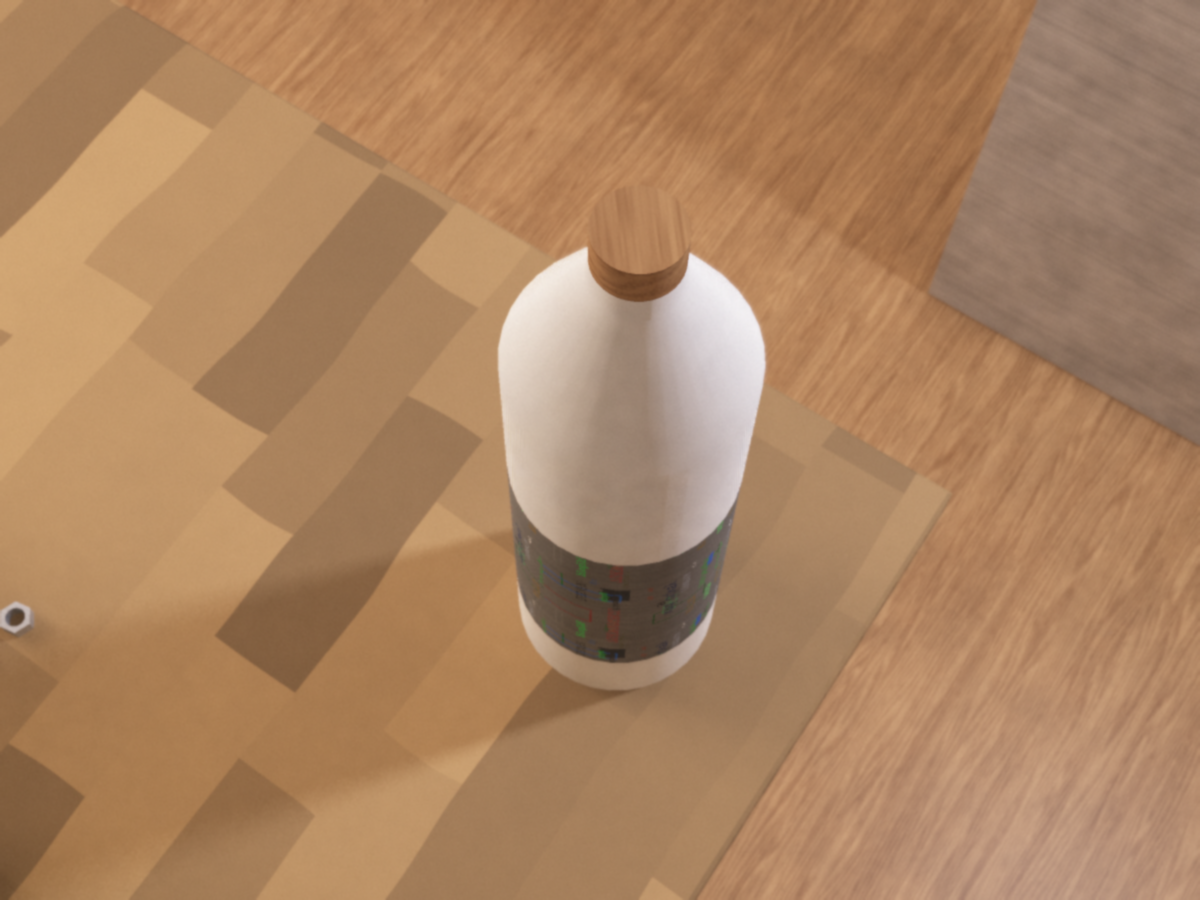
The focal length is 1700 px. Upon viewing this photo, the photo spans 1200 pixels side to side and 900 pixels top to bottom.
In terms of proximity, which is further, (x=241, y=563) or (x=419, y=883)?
(x=241, y=563)

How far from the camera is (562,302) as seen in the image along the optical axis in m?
0.522

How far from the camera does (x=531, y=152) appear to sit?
6.536ft

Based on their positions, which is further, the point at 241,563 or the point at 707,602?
the point at 241,563

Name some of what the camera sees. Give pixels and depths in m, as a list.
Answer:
- bottle [626,442]: 0.533 m

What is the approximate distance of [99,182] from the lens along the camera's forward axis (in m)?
0.861

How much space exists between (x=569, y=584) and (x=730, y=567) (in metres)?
0.151

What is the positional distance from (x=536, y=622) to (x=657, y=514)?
0.543ft

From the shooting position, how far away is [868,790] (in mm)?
1681

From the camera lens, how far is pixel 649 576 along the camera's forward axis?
24.60 inches

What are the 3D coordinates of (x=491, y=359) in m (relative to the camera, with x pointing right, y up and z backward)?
(-0.052, 0.044, -0.821)

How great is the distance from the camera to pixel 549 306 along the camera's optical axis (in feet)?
1.740

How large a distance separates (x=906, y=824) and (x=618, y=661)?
103.5 cm

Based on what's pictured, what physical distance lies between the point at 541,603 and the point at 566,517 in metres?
0.112

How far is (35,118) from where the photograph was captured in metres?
0.876

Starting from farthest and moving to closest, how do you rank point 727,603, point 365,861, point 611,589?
point 727,603 > point 365,861 > point 611,589

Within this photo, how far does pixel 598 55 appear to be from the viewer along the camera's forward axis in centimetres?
205.2

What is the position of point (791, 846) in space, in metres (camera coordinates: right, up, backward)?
(0.187, -0.387, -1.657)
